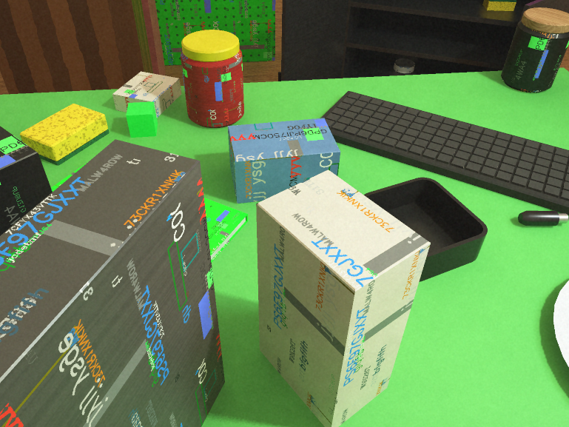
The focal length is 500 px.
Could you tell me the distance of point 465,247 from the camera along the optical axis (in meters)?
0.512

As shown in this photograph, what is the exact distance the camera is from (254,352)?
44.8 centimetres

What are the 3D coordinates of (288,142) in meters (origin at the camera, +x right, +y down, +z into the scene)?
(0.005, -0.085, 0.592)

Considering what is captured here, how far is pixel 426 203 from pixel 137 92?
1.484ft

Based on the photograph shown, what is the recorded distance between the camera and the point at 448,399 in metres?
0.418

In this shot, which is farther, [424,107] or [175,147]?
[424,107]

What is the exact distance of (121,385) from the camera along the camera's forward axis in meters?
0.253

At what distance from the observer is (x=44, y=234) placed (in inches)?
8.87

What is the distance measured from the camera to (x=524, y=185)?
61.4 centimetres

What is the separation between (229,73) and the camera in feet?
2.229

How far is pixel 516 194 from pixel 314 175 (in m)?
0.252

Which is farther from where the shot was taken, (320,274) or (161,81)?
(161,81)

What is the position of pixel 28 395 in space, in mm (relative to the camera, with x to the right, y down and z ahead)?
(-97, 69, 187)

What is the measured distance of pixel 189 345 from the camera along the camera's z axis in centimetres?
32.6

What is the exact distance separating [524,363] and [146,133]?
0.547 m

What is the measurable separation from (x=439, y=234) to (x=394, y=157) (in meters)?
0.151

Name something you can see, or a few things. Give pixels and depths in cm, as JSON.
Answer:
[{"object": "sponge", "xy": [66, 133], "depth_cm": 65.6}, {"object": "jar", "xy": [537, 49], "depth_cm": 78.4}, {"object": "box", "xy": [279, 156], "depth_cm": 57.0}, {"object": "cube", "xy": [142, 119], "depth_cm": 69.3}]
